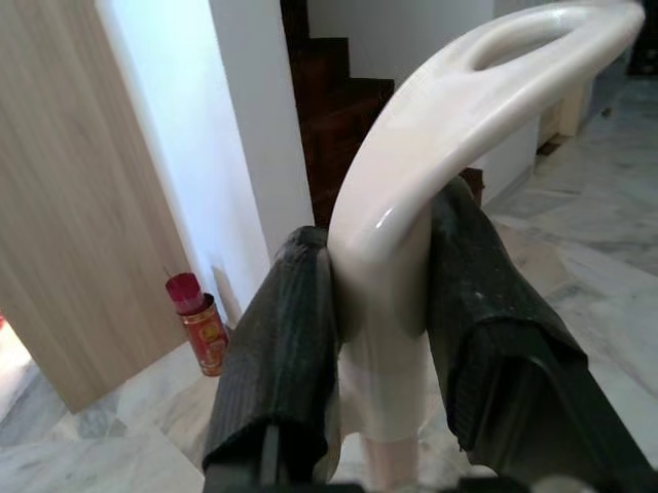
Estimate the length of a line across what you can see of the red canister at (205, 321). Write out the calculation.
Physical size ~ 8.5 cm
Edge pixels: (186, 330), (218, 316)
Apparent size = sqrt((218 - 186)**2 + (330 - 316)**2) = 35 px
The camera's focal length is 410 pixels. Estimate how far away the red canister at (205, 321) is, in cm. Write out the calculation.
Depth = focal length * physical size / apparent size = 410 * 8.5 / 35 = 99.6 cm
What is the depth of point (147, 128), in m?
1.007
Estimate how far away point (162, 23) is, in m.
0.778
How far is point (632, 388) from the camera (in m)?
0.930
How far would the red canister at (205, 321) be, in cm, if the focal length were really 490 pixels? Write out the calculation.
Depth = focal length * physical size / apparent size = 490 * 8.5 / 35 = 119.0 cm
